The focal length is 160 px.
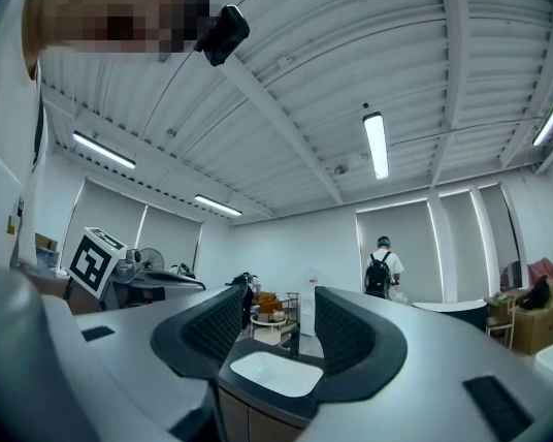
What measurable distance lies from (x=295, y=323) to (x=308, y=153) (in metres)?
3.194

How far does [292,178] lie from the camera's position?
2.704 metres

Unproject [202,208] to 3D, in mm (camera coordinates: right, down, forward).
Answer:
(-2140, -351, 4290)

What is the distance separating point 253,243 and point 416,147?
4.262 m

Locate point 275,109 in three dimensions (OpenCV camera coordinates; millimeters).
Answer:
(-15, -1099, 1327)

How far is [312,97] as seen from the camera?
4.148 feet

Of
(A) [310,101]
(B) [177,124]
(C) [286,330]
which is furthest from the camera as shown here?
(C) [286,330]

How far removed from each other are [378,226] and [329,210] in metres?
1.134

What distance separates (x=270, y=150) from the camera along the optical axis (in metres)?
2.051

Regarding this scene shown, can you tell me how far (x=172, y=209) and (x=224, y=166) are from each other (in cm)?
236.9

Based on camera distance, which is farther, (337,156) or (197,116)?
(337,156)

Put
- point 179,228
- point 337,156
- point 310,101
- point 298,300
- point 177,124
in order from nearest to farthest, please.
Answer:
point 310,101 < point 177,124 < point 337,156 < point 298,300 < point 179,228

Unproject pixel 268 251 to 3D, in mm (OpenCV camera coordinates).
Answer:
(-206, 804, 4086)

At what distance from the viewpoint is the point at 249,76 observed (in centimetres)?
103.5

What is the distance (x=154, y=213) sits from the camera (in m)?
3.459

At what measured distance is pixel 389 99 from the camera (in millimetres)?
1104

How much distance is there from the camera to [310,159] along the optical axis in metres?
1.918

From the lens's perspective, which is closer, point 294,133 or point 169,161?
point 294,133

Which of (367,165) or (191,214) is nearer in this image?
(367,165)

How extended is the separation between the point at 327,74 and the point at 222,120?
1243 mm

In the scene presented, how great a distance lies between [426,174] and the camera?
6.967ft

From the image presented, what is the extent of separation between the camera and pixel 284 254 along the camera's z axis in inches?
150.32

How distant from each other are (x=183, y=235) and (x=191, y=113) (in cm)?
343.3
